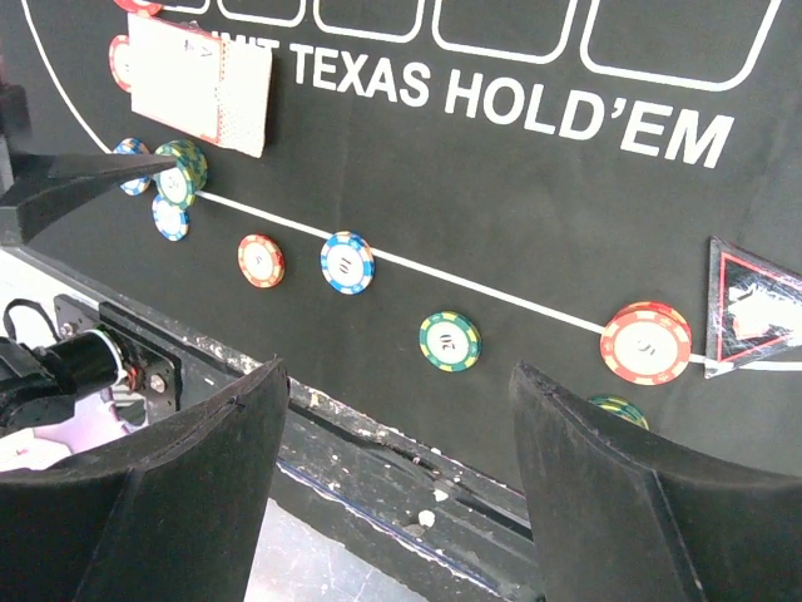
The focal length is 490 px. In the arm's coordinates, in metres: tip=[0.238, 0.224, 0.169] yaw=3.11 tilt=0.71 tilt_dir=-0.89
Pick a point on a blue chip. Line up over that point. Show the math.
Blue chip: pixel (346, 257)
Going straight down, the gripper lands at: (533, 258)
Offset right in the image ≈ -0.121 m
Offset up in the image ≈ -0.012 m
Image right, in the arm's axes = (cos(yaw), sin(yaw)) = (cos(3.11), sin(3.11)) = (-1.000, 0.032)
Image up, in the arm's axes = (-sin(yaw), cos(yaw)) = (-0.032, -1.000)
Move = offset right × image right + offset up × image up = -0.121 × (-1.000, 0.032) + (-0.012) × (-0.032, -1.000) = (0.121, 0.008) m
Goal = tip + move = (0.238, 0.224) + (0.121, 0.008) = (0.359, 0.232) m
Length of the move = √(0.121² + 0.008²) = 0.121 m
Lined up before the move (within 0.02 m)? 0.121 ≥ 0.02, so no
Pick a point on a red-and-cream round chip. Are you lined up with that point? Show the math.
Red-and-cream round chip: pixel (260, 253)
Going straight down, the gripper lands at: (533, 258)
Offset right in the image ≈ -0.198 m
Offset up in the image ≈ -0.019 m
Image right, in the arm's axes = (cos(yaw), sin(yaw)) = (cos(3.11), sin(3.11)) = (-1.000, 0.032)
Image up, in the arm's axes = (-sin(yaw), cos(yaw)) = (-0.032, -1.000)
Move = offset right × image right + offset up × image up = -0.198 × (-1.000, 0.032) + (-0.019) × (-0.032, -1.000) = (0.199, 0.013) m
Goal = tip + move = (0.238, 0.224) + (0.199, 0.013) = (0.437, 0.237) m
Length of the move = √(0.199² + 0.013²) = 0.199 m
Lined up (within 0.02 m)? 0.199 ≥ 0.02, so no
